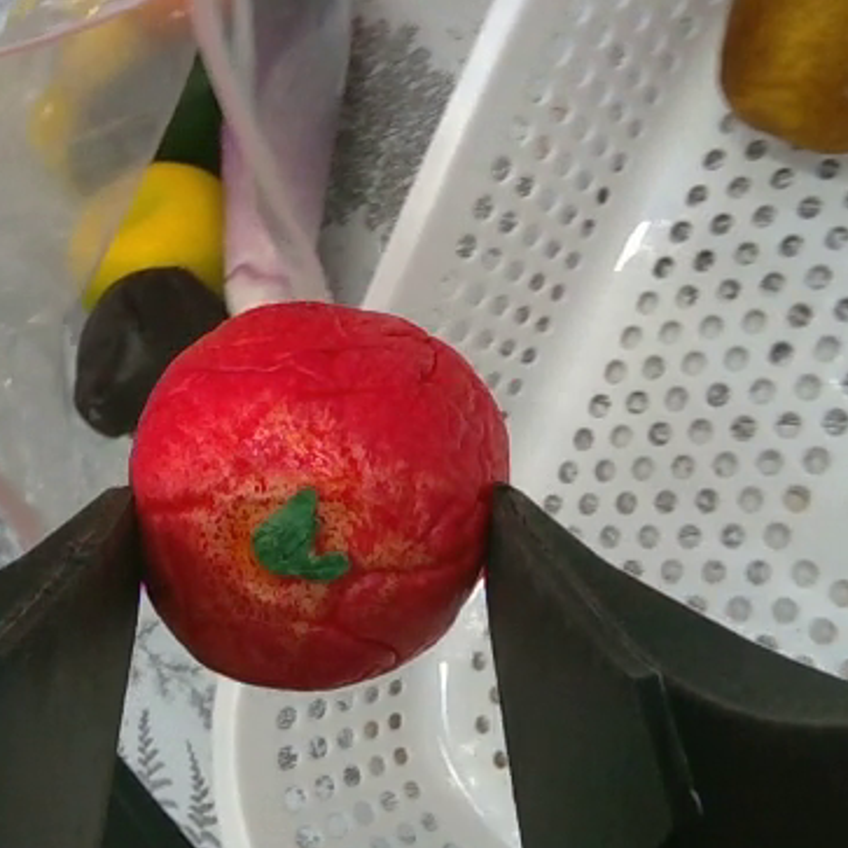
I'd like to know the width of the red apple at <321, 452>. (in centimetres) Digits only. 5.2
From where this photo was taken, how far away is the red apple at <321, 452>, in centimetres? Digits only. 12.6
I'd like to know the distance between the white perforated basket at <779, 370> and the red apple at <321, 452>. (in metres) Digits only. 0.190
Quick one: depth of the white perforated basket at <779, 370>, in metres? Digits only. 0.263
